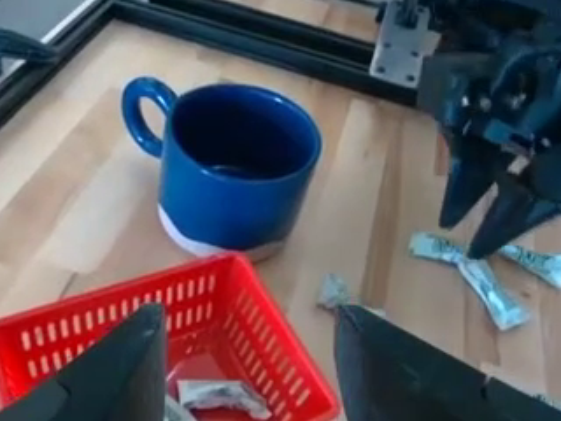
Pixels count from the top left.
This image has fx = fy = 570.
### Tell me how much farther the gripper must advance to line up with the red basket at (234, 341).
about 21.3 cm

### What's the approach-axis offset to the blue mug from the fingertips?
about 33.4 cm

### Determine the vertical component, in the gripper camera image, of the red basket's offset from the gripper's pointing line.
13.0 cm down

